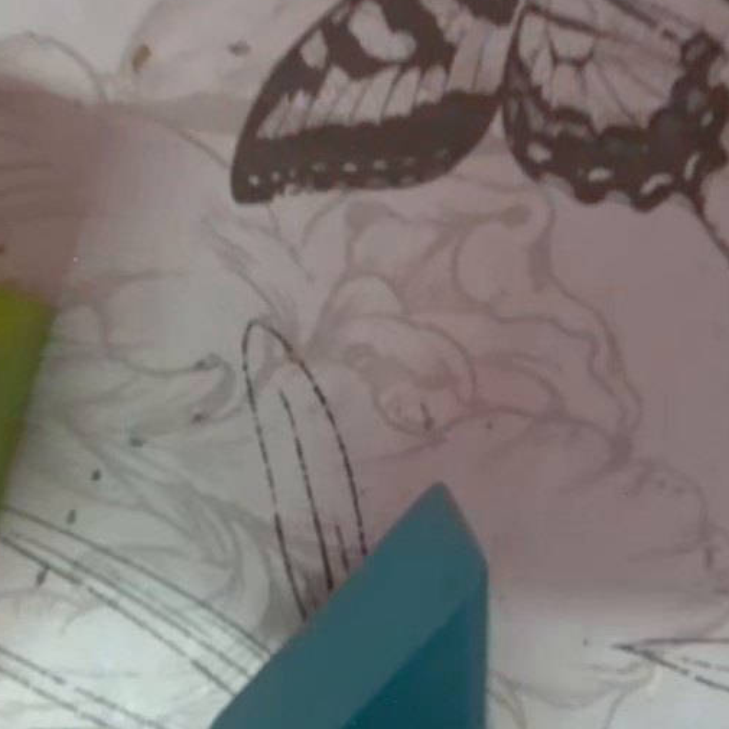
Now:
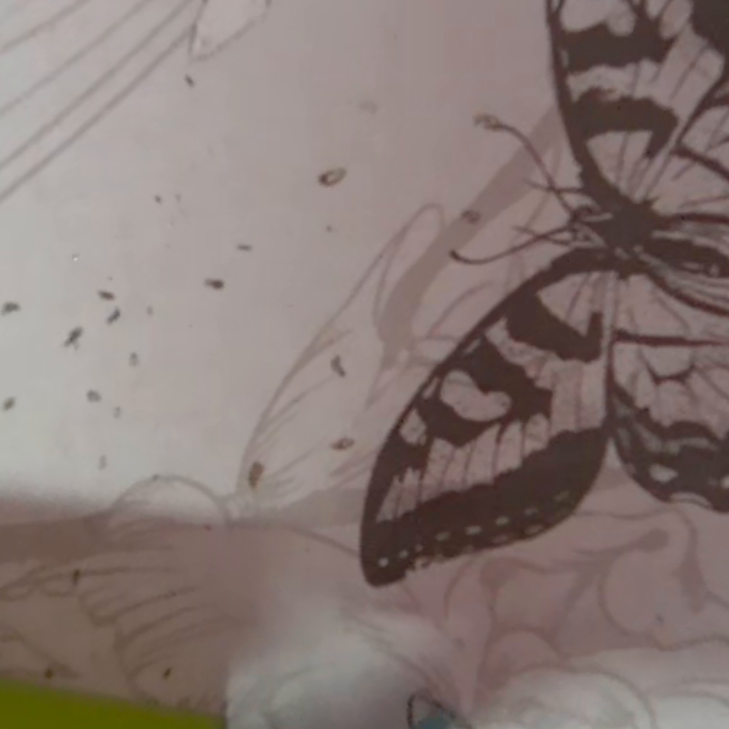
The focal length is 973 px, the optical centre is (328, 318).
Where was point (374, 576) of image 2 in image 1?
[241, 193]
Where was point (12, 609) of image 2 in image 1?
out of view
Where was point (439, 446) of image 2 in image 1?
[336, 75]
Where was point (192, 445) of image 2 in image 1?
[78, 10]
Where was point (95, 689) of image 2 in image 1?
out of view
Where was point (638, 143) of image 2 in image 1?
out of view
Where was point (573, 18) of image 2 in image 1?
out of view
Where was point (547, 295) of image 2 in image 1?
out of view
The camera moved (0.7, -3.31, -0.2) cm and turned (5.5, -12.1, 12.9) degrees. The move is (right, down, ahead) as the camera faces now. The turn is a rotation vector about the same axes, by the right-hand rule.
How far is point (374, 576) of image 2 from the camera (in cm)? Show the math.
In image 1: (241, 193)
Lens distortion: small, but non-square pixels can throw off triangulation
Depth: about 12.2 cm
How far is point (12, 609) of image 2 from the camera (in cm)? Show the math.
In image 1: out of view, so can't triangulate
Depth: about 13.0 cm
